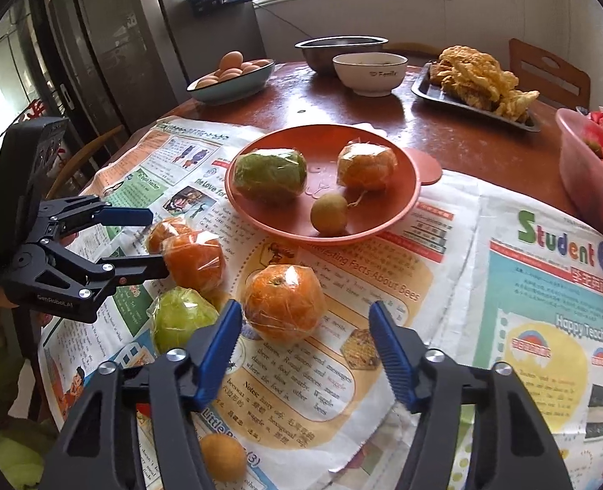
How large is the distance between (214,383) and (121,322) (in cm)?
13.9

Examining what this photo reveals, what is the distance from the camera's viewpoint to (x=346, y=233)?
16.4 centimetres

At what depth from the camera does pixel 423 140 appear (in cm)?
23.4

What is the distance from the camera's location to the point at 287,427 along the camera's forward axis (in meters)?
0.104

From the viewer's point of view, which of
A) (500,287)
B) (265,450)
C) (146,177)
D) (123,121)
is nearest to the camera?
(265,450)

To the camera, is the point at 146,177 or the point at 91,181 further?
the point at 91,181

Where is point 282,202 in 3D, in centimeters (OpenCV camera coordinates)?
(-1.4, -3.1, 18.5)

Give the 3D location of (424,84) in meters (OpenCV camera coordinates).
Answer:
(0.204, -0.267, 0.323)

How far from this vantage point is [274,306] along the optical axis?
0.364ft

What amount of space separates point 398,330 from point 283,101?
385 millimetres

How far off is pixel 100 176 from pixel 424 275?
494 mm

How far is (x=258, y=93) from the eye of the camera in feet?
1.364

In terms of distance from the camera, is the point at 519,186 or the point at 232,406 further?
the point at 519,186

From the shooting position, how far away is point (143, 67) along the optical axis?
0.609 metres

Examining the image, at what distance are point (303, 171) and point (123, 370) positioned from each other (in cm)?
15.9

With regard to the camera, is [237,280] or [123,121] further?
[123,121]

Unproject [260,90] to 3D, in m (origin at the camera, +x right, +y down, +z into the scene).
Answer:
(-0.081, -0.302, 0.426)

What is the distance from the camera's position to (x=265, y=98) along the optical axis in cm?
38.8

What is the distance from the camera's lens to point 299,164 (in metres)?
0.172

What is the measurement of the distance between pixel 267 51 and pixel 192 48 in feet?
1.649

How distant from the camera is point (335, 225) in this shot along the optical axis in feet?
0.517

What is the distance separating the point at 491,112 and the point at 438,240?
0.902 feet

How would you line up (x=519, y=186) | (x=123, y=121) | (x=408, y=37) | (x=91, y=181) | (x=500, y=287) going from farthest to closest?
1. (x=123, y=121)
2. (x=408, y=37)
3. (x=91, y=181)
4. (x=519, y=186)
5. (x=500, y=287)
